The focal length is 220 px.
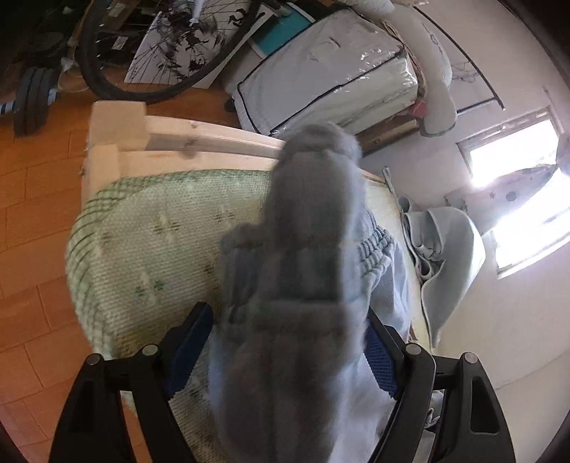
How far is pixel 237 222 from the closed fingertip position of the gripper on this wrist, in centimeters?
6.9

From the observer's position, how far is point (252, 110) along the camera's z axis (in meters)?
0.727

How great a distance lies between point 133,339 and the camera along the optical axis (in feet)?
0.275

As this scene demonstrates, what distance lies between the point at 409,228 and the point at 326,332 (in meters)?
0.984

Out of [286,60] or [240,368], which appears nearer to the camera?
[240,368]

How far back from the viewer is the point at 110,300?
81 mm

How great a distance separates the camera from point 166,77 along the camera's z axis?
1.907 ft

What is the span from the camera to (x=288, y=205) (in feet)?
0.328

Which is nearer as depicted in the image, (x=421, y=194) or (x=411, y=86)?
(x=411, y=86)

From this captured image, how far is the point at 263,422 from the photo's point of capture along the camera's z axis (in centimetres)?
7.4

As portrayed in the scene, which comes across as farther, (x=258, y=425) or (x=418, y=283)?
(x=418, y=283)

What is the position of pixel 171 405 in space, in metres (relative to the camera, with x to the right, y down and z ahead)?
(-0.058, 0.084, 0.082)

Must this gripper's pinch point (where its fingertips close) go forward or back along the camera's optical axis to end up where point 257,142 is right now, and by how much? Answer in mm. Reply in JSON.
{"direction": "forward", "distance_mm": 92}

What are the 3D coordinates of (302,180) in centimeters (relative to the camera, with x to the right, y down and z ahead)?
(1.0, -3.1, 9.9)

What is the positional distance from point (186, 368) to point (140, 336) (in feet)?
0.116

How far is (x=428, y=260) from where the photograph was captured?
35.09 inches

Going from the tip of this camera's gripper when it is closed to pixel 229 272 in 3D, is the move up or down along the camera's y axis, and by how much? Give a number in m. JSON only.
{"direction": "up", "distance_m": 0.021}

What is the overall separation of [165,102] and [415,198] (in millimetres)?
1431

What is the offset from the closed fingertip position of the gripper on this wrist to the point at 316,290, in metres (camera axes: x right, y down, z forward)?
(0.015, -0.016, -0.040)

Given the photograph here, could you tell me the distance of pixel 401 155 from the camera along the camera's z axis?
3.845 ft

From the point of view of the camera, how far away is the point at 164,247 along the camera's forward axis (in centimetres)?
11.3

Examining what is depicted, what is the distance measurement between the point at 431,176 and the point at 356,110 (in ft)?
2.698

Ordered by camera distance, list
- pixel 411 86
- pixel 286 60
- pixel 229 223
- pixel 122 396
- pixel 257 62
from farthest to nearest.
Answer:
pixel 257 62, pixel 286 60, pixel 411 86, pixel 229 223, pixel 122 396

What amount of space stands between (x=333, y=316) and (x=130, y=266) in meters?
0.102

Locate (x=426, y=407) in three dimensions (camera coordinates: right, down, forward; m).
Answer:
(0.043, 0.048, 0.040)

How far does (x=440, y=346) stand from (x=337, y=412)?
5.692 feet

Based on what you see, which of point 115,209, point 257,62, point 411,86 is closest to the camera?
point 115,209
